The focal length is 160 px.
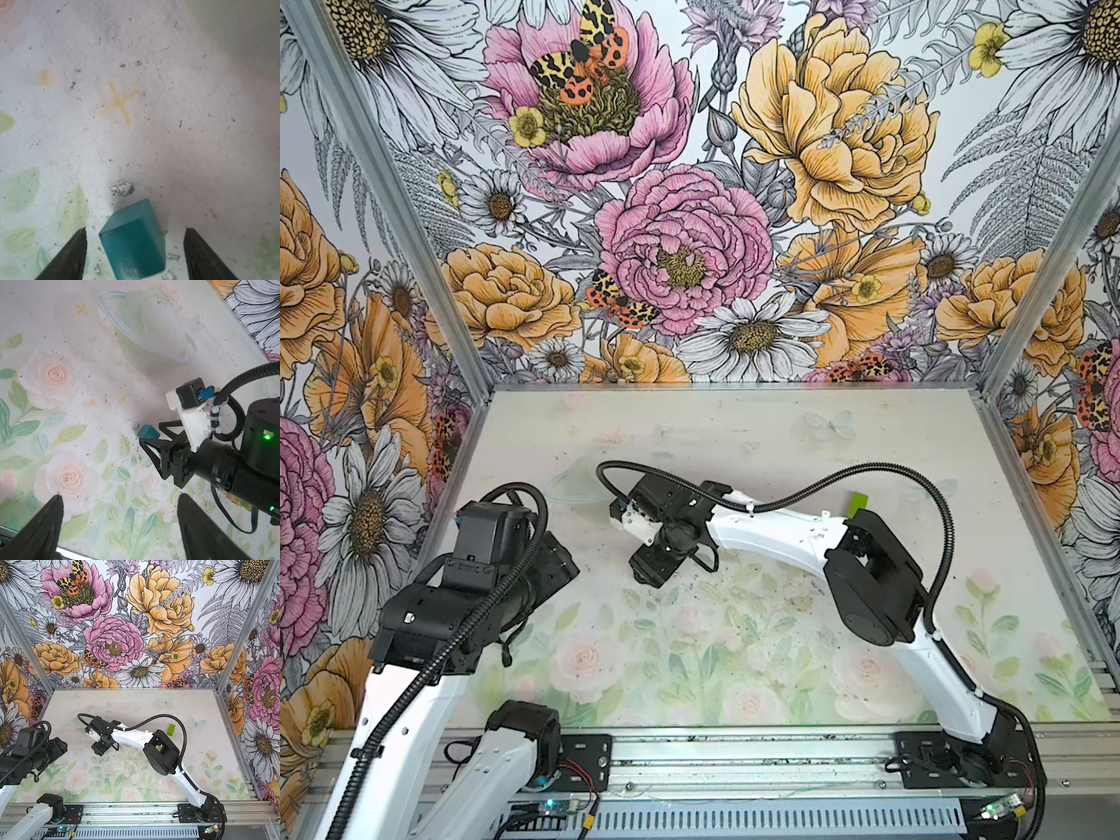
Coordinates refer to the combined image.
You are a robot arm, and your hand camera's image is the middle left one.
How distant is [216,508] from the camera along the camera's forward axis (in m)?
0.459

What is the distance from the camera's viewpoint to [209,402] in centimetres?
22.5

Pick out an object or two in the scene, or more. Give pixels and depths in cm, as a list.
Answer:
- small teal painted wooden cube [147,432]: 32.6 cm

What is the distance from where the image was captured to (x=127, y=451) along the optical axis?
1.090 feet

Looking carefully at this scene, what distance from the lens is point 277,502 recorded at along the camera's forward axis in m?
0.192

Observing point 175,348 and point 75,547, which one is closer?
point 75,547

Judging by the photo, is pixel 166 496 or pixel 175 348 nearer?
pixel 166 496

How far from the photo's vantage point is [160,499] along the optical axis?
1.218 feet

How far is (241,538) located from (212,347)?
0.519 meters

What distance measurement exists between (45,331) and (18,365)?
0.074m

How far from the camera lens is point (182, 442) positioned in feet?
0.829

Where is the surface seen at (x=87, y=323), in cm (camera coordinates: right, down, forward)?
(-10.5, -18.0, 29.7)

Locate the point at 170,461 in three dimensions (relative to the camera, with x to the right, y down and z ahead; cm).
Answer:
(4.5, 5.9, 25.0)

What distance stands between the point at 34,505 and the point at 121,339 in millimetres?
336

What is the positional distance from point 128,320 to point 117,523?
402 mm

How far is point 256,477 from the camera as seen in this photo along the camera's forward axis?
20.4 cm

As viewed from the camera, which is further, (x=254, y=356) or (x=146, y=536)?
(x=254, y=356)

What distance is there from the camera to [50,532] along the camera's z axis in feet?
0.246
